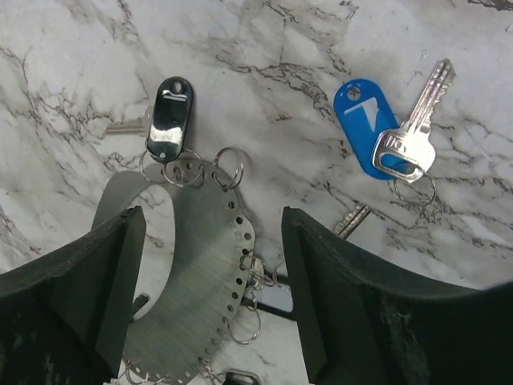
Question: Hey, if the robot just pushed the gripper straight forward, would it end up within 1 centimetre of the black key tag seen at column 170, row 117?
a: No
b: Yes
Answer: a

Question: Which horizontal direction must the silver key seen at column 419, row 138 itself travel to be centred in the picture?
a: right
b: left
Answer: b

